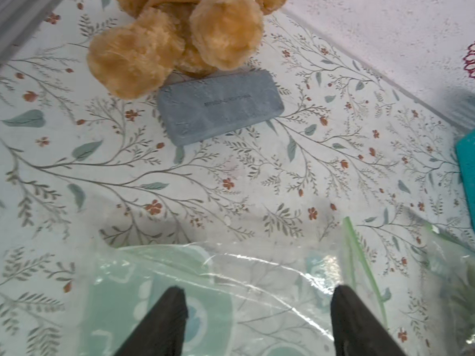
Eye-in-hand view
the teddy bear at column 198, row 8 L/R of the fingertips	left
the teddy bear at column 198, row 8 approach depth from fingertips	8.2 in
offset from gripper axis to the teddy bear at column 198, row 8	2.3 in to the left, 3.2 in up
